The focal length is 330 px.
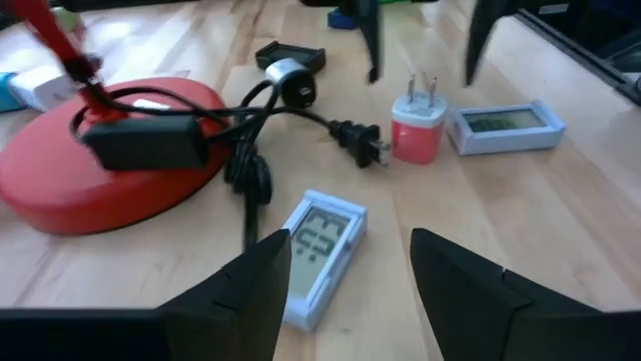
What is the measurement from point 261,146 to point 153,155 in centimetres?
7.5

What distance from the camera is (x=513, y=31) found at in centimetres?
33.8

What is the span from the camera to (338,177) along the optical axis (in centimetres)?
19.9

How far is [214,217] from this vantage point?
0.18 m

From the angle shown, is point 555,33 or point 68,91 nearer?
point 68,91

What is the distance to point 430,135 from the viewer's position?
0.19m

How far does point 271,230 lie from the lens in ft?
0.57

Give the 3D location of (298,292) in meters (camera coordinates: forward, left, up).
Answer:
(0.134, 0.010, -0.045)

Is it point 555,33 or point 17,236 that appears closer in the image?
point 17,236

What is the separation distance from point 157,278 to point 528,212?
19.2 cm

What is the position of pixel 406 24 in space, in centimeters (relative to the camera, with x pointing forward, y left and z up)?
(38.1, -9.8, 18.7)

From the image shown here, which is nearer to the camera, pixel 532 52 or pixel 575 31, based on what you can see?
pixel 532 52

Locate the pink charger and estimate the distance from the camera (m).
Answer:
(415,130), 0.186 m

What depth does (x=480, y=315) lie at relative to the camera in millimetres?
68

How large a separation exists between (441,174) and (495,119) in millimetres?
56

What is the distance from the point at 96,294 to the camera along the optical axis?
154 mm

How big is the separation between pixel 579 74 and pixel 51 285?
0.39 metres

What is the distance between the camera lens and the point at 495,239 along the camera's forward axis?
0.519 ft
